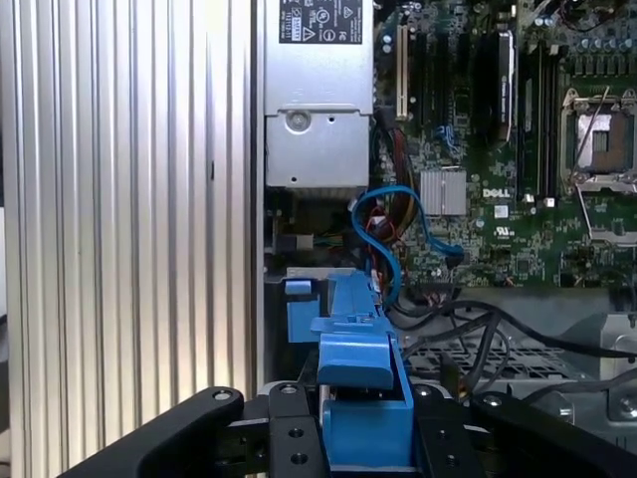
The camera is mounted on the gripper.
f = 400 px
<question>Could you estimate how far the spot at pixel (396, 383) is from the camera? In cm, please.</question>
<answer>12.1 cm</answer>
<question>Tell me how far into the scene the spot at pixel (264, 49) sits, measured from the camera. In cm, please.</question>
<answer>23.4 cm</answer>
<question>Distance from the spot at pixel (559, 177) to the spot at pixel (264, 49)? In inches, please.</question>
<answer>12.1 in</answer>
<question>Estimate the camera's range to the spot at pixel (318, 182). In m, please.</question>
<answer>0.239 m</answer>
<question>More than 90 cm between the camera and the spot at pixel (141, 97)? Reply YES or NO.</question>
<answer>NO</answer>
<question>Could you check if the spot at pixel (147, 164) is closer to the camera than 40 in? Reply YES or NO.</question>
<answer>YES</answer>
